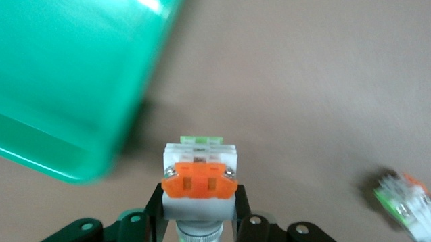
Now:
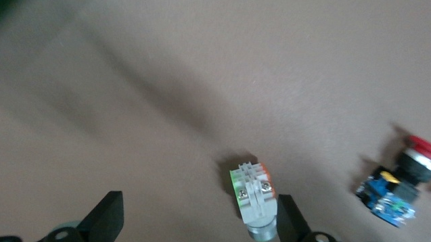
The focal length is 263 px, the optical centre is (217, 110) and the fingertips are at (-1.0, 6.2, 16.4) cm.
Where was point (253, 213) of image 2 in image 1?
[424, 230]
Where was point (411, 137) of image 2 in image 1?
out of view
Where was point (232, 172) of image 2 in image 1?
[380, 193]
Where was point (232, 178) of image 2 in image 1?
[384, 199]
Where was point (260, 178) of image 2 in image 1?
[418, 194]
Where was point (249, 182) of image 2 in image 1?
[409, 201]
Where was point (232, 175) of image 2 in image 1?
[381, 196]
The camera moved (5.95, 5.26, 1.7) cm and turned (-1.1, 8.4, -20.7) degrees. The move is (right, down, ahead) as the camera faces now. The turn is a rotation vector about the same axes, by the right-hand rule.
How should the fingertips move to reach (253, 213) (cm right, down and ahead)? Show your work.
In image 1: (424, 230)
Lens distortion: small
Without the rotation = (424, 230) rotated by (1.1, -8.4, 20.7) degrees = (319, 267)
Disparity in x = 319 - 253 = 66 px
Pixels from centre = 319 - 217 = 102 px
Depth = (focal length × move right - pixels from centre × move ahead) / disparity = (263 × 5.95 - 102 × 1.7) / 66 = (1564.85 - 173.4) / 66 = 1391.45 / 66 = 21.1 cm
Right of the camera = (x - centre x) × depth / focal length = (253 - 217) × 21.1 / 263 = 2.9 cm
Down from the camera = (y - centre y) × depth / focal length = (213 - 110) × 21.1 / 263 = 8.3 cm
From the fingertips = (right, down, depth) - fingertips = (2.9, 8.3, 21.1) - (-1.0, 6.2, 16.4) = (3.9, 2.1, 4.7) cm
Between the fingers? no
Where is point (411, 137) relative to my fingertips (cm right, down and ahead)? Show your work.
In image 1: out of view, so can't triangulate
Depth ≈ 24.5 cm
Right of the camera ≈ 18.3 cm
Down from the camera ≈ 2.6 cm
From the fingertips = (right, down, depth) - fingertips = (18.3, 2.6, 24.5) - (-1.0, 6.2, 16.4) = (19.3, -3.6, 8.1) cm
Between the fingers? no
